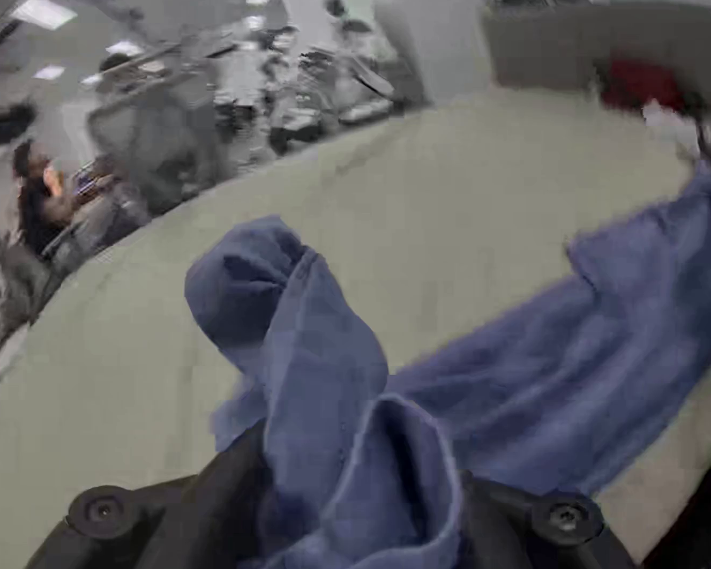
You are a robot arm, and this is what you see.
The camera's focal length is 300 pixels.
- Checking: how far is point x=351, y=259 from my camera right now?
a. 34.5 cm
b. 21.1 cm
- a.
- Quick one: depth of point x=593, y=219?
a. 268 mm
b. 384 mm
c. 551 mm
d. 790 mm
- a.
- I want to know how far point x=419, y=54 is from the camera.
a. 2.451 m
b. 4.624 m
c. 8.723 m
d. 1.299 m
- a.
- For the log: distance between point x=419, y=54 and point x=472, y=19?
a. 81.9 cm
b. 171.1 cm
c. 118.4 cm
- a.
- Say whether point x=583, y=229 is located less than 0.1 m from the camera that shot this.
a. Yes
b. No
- b.
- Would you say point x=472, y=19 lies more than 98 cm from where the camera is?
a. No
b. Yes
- b.
